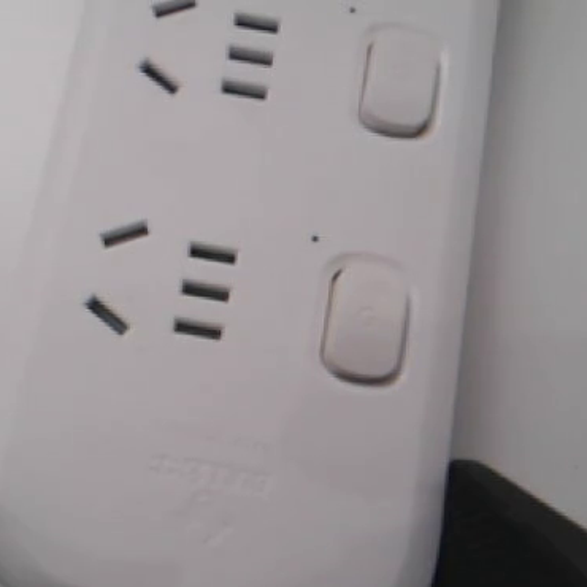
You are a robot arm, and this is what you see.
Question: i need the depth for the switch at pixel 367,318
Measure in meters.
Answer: ~0.116 meters

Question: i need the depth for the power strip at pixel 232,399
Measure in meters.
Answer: ~0.112 meters

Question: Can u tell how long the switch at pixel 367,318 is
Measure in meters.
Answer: ~0.019 meters

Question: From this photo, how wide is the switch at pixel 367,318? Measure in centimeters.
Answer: ~1.2 centimeters

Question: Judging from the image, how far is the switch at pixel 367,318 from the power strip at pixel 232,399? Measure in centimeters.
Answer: ~2.4 centimeters

